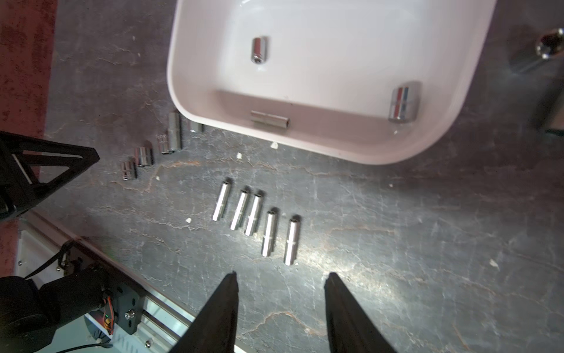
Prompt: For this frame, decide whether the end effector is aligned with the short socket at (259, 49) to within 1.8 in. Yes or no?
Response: no

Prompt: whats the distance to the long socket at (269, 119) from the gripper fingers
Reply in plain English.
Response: Straight-line range from the fingertips to the long socket at (269, 119): 6.7 in.

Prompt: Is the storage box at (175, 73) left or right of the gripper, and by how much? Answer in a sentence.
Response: I need to move sideways to line up with the storage box at (175, 73), and the move is 4.1 in left.

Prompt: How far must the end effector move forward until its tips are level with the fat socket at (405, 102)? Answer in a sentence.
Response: The approach depth from the fingertips to the fat socket at (405, 102) is about 4.6 in.

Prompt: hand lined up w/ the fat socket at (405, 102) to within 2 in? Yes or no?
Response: no

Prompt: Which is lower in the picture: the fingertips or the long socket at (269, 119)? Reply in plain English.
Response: In the picture, the fingertips appear lower than the long socket at (269, 119).

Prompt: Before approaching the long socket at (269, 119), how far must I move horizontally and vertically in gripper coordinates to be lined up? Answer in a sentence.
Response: Aligning the claw with the long socket at (269, 119) in gripper coordinates takes 0.5 in left and 1.5 in up.

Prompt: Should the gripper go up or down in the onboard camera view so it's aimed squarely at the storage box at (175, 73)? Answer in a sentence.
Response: In the gripper's camera frame, the direction toward the storage box at (175, 73) is up.

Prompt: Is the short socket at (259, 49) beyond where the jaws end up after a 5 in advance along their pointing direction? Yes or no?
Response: yes

